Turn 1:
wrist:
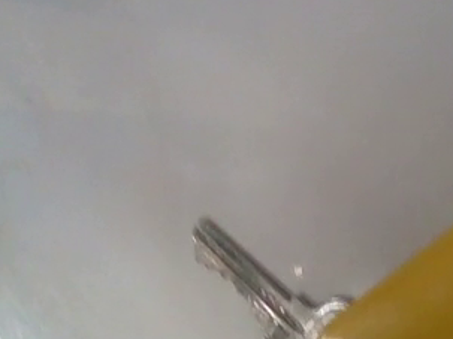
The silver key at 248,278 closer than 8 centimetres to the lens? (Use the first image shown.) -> Nope
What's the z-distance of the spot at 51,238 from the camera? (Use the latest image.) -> About 16.4 centimetres
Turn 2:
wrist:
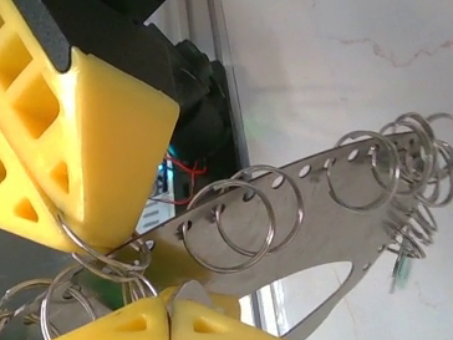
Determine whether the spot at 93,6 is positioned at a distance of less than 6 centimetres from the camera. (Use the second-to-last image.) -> Nope
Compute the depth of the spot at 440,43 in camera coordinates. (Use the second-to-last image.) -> About 8.9 centimetres
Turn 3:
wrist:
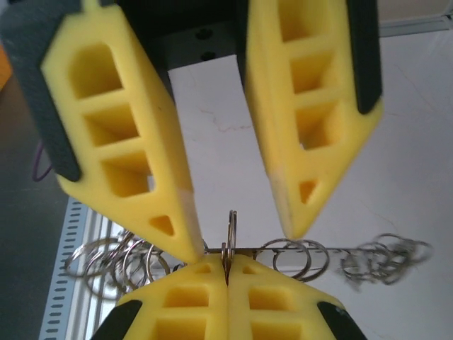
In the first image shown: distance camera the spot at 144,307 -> About 13.9 centimetres
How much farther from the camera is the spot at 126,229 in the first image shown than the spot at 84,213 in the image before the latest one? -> 4.9 centimetres
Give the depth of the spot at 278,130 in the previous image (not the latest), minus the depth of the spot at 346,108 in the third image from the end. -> 37.5 centimetres
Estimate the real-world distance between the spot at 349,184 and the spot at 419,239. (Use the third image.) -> About 12.4 centimetres
